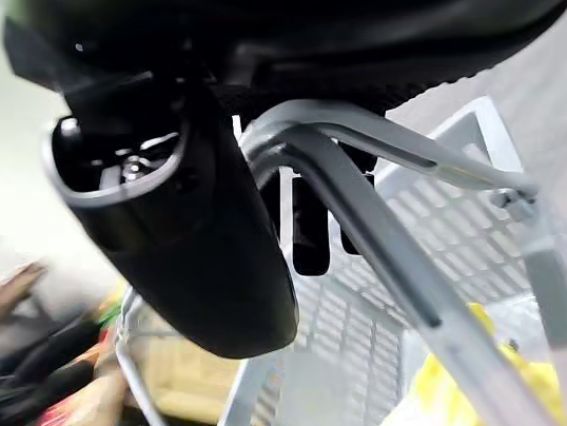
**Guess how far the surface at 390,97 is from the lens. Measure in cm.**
~6.9 centimetres

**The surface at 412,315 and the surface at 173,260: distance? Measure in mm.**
~56 millimetres

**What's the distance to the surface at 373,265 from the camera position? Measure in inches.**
~3.0 inches

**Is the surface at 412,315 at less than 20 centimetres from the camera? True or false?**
True

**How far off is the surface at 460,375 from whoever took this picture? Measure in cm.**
~8.1 centimetres

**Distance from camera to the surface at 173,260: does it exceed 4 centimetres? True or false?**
True

